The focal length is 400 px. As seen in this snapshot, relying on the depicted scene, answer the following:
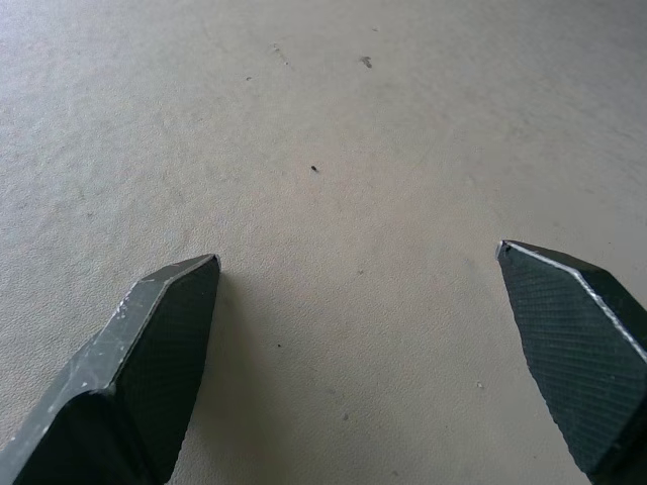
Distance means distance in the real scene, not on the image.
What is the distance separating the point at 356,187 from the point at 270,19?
4.19 inches

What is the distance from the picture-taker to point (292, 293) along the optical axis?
4.08 inches

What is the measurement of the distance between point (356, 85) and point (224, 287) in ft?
0.33

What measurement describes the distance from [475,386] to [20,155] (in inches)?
5.51

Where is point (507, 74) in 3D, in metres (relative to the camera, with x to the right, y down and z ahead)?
(0.086, -0.080, 0.183)

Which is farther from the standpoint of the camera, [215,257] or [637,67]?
[637,67]

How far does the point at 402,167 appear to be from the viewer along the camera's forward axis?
0.445 feet

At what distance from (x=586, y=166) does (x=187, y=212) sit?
5.74 inches

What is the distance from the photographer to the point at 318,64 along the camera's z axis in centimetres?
16.2

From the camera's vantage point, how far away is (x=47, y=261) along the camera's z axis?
0.317ft

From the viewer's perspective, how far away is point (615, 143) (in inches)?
6.34

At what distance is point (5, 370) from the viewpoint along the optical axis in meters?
0.08

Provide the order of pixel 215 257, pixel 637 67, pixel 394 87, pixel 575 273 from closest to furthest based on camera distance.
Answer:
pixel 575 273 < pixel 215 257 < pixel 394 87 < pixel 637 67

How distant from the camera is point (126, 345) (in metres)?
0.06

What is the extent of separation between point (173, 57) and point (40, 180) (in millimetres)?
71

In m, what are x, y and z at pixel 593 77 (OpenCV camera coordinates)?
(0.134, -0.084, 0.194)

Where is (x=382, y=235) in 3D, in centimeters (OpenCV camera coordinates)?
(1.7, -0.3, 11.7)

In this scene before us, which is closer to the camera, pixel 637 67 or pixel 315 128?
pixel 315 128

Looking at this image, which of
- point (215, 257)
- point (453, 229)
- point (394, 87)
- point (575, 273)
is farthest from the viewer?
point (394, 87)

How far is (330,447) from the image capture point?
8.4 centimetres

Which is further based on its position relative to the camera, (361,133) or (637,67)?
(637,67)

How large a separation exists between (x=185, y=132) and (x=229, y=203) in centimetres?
3.3

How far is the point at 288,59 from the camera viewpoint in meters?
0.16
